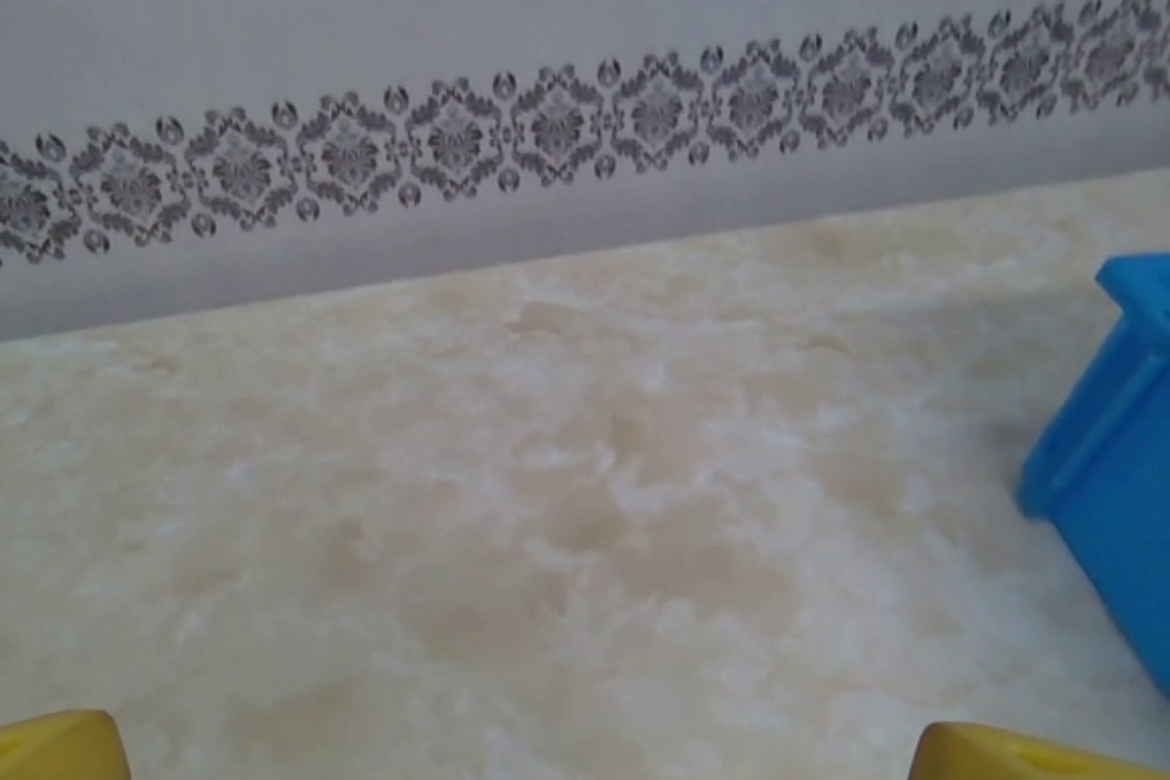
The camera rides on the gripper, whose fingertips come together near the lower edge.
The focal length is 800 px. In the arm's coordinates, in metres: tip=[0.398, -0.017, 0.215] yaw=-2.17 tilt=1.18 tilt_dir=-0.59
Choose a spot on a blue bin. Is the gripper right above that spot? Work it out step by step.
Blue bin: at (1096, 473)
Spot straight below the gripper: below the image
Error right in the image ≈ 0.232 m
Error up in the image ≈ 0.177 m
Image right, in the arm's axes = (cos(yaw), sin(yaw)) = (cos(-2.17), sin(-2.17)) = (-0.564, -0.826)
Image up, in the arm's axes = (-sin(yaw), cos(yaw)) = (0.826, -0.564)
Move = error right · image right + error up · image up = 0.232 · (-0.564, -0.826) + 0.177 · (0.826, -0.564) = (0.015, -0.291) m
Target = tip + move = (0.398, -0.017) + (0.015, -0.291) = (0.413, -0.308) m
Length of the move = √(0.015² + (-0.291)²) = 0.291 m
Lined up (within 0.02 m)? 0.291 ≥ 0.02, so no
